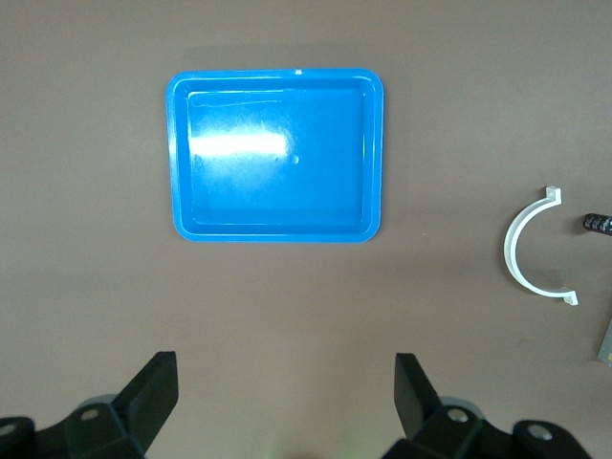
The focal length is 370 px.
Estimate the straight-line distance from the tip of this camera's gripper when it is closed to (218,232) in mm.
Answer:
470

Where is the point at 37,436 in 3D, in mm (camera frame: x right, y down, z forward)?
(-75, 56, 102)

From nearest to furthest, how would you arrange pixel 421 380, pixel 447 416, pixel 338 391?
1. pixel 447 416
2. pixel 421 380
3. pixel 338 391

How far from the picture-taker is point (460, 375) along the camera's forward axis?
65.5cm

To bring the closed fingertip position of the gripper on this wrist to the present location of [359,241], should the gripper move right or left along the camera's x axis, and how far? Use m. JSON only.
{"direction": "right", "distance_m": 0.090}

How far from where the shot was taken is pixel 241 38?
1.874 feet

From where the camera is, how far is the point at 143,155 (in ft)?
2.00

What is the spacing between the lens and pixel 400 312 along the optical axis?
0.64 m

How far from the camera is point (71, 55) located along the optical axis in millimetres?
585

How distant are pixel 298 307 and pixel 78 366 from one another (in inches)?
16.85

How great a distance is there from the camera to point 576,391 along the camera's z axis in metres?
0.65

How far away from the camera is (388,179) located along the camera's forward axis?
600 millimetres

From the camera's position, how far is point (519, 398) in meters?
0.66

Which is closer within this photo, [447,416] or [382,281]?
[447,416]

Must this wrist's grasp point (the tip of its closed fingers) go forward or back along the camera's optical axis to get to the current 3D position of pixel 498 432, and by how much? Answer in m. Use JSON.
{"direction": "back", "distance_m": 0.058}

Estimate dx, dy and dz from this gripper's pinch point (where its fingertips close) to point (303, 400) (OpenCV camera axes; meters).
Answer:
(0.000, 0.243, 0.511)

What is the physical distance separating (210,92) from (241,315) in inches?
14.75

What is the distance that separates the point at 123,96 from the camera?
0.59 m

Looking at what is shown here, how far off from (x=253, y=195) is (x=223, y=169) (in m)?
0.07

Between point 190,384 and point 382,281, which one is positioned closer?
point 382,281

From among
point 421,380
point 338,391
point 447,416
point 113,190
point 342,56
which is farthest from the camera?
point 338,391

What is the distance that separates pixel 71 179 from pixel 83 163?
3.6 centimetres

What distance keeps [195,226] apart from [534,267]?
57.0 centimetres

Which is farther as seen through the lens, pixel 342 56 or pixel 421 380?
pixel 342 56

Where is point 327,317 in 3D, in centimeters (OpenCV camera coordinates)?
(3.2, 14.7, 64.5)

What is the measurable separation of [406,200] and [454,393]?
1.185 feet

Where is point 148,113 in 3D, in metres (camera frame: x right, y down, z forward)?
(-0.259, -0.195, 0.596)
